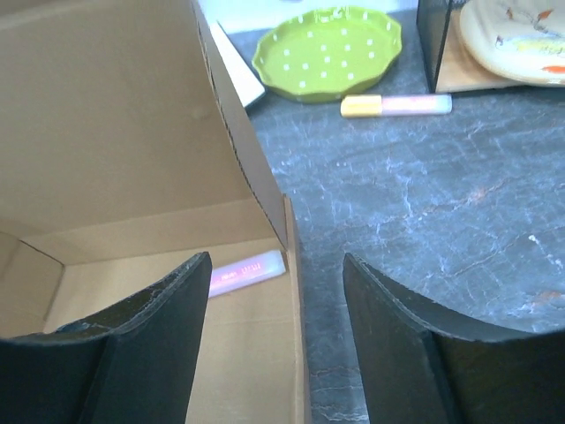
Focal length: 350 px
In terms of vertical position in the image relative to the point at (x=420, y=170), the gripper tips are further down.
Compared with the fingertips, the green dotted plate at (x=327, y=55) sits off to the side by 0.066 m right.
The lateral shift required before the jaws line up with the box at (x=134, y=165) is 0.091 m left.
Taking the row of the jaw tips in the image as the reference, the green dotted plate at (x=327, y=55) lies above it.
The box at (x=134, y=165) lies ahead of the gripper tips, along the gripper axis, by 0.085 m.
